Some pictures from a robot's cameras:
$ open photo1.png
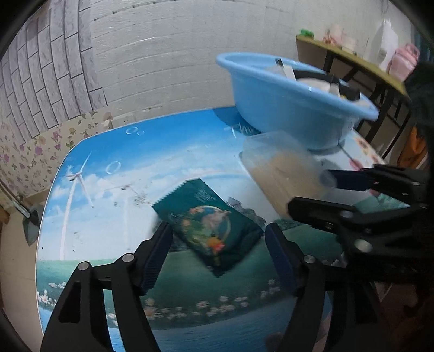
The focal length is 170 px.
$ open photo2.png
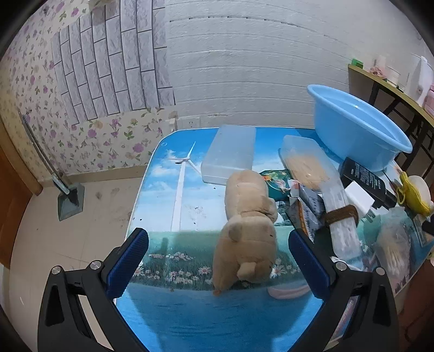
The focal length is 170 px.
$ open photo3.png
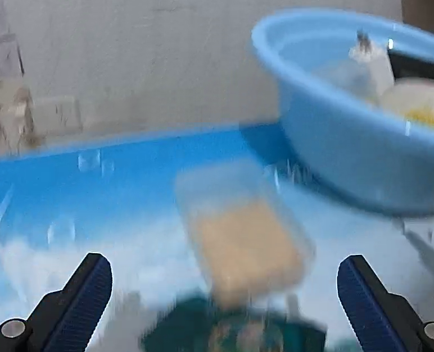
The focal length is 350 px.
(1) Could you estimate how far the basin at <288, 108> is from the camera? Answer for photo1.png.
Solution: ~5.9 in.
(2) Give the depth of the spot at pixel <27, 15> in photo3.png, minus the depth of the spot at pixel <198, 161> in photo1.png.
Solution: 14.8 in.
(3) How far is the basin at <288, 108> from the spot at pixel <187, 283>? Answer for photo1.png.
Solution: ~7.2 in.
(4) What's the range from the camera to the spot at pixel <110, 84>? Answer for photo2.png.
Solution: ~21.7 in.
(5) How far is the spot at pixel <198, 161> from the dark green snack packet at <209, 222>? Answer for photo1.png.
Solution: ~3.0 in.
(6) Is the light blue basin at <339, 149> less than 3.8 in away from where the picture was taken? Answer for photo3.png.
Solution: No.
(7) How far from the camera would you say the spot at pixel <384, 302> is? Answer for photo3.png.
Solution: ~3.1 in.
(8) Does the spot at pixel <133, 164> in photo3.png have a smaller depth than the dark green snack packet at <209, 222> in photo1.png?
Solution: No.
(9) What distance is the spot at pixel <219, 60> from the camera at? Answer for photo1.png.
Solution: ~6.4 in.
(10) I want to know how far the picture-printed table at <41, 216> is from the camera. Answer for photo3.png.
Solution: ~9.2 in.
